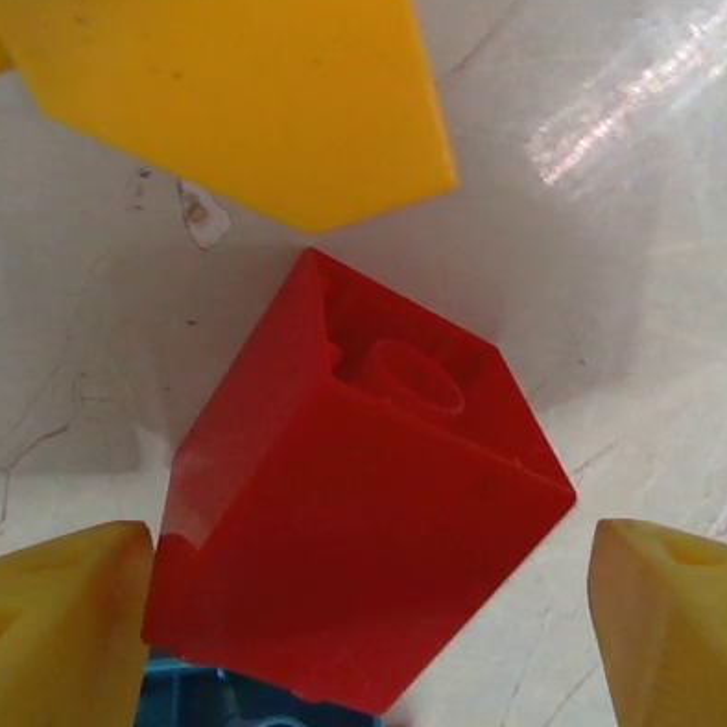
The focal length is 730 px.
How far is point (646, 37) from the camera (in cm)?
8.6
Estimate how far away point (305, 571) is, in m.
0.07
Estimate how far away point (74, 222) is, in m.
0.09
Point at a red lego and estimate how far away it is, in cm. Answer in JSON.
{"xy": [358, 534], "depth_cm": 7.3}
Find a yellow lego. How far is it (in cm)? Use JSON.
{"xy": [202, 17], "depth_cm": 5.1}
